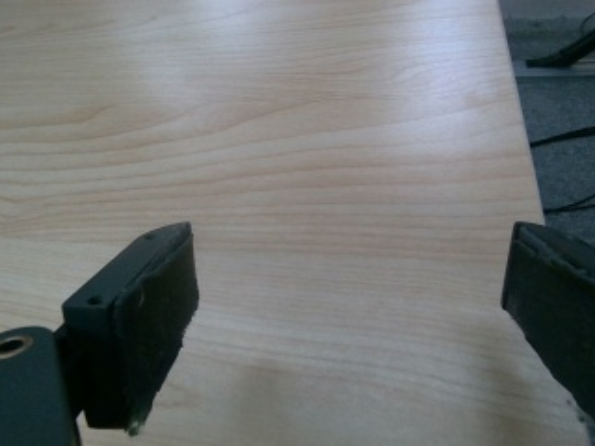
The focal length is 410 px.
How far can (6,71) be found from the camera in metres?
0.266

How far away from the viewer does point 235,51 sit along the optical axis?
0.236 metres

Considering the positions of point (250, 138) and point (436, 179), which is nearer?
point (436, 179)

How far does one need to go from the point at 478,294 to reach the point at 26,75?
0.940 ft

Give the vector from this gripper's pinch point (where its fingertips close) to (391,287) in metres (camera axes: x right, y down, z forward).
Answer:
(0.017, 0.015, 0.020)

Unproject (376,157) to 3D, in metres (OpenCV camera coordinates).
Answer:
(0.033, -0.028, 0.168)

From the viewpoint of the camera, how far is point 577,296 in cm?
6.8

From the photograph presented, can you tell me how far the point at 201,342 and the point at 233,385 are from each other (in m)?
0.018

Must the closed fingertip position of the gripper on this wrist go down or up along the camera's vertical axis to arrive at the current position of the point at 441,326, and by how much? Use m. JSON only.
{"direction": "down", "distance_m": 0.025}

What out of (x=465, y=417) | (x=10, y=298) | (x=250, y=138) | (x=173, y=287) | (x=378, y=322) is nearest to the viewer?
(x=173, y=287)

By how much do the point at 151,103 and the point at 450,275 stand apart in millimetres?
173

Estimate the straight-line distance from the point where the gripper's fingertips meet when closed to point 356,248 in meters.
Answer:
0.032

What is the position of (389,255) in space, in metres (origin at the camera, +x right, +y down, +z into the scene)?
(0.032, 0.011, 0.139)

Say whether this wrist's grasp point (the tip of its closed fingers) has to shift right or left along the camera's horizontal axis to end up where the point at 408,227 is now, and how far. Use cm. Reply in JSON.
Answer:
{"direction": "right", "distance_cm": 2.6}

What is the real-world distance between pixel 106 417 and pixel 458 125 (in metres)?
0.163

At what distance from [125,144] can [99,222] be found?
1.86 inches

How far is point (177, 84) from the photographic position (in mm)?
224

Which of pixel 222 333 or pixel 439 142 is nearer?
pixel 222 333

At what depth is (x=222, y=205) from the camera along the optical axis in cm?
16.6

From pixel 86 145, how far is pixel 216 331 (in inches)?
5.01

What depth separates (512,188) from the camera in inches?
5.84

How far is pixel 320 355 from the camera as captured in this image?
12.2 cm

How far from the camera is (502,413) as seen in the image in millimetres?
104

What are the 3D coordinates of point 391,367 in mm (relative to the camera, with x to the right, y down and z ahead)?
(27, 42, 116)

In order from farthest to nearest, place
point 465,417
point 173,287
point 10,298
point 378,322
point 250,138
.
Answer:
1. point 250,138
2. point 10,298
3. point 378,322
4. point 465,417
5. point 173,287

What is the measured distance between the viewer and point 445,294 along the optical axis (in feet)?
0.416

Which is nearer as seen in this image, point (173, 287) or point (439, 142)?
point (173, 287)
